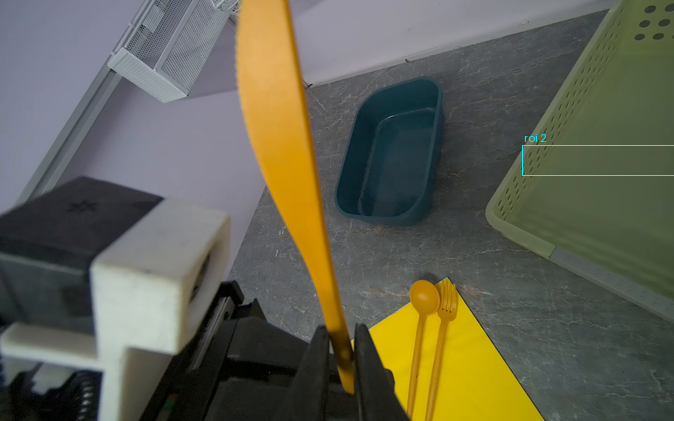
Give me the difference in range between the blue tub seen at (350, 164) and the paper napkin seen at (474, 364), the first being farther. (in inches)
about 6.7 inches

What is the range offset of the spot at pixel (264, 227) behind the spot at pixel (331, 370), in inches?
about 20.6 inches

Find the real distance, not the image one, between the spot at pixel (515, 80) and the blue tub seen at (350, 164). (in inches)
about 11.4 inches

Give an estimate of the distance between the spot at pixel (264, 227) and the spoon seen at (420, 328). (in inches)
about 17.9 inches

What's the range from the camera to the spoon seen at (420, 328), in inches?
about 12.7 inches

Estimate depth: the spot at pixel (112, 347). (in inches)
about 2.4 inches

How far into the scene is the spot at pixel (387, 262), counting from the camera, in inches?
about 15.4 inches

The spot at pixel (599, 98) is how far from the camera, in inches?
about 11.7 inches

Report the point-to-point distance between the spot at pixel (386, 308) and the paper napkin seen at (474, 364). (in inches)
about 4.9 inches

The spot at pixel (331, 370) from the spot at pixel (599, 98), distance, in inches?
about 16.8 inches

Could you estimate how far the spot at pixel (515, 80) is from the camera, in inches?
about 14.6 inches

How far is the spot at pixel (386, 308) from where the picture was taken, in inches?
about 14.4 inches

